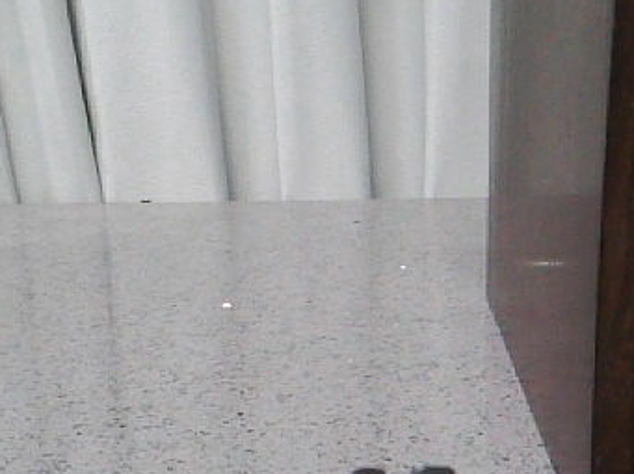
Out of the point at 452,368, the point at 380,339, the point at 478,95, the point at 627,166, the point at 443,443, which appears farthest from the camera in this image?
the point at 478,95

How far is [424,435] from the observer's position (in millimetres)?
369

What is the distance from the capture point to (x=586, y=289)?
10.84 inches

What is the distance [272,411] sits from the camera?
0.399 metres

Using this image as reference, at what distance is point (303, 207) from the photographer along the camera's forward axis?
75.5cm

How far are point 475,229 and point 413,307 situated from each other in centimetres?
16.9

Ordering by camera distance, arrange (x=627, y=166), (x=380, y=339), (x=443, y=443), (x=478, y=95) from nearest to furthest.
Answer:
(x=627, y=166)
(x=443, y=443)
(x=380, y=339)
(x=478, y=95)

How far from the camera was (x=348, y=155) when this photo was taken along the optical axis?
30.33 inches

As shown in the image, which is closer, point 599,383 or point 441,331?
point 599,383

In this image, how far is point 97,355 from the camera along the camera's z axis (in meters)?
0.469

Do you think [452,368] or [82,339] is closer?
[452,368]

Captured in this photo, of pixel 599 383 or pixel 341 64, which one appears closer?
pixel 599 383

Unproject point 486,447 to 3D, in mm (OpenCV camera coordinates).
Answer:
(67, 84, 357)

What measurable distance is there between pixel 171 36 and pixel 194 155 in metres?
0.096

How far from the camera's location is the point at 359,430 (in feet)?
1.238

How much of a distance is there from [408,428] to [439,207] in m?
0.381

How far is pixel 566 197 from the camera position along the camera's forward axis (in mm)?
303

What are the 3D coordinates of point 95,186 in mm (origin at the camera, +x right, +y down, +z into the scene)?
(-185, -42, 798)

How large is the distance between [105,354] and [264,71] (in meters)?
0.358

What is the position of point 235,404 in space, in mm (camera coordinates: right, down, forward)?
(-36, 74, 407)

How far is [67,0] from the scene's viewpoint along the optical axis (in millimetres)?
761

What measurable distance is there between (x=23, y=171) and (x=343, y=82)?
280 millimetres

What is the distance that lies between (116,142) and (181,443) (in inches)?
17.58
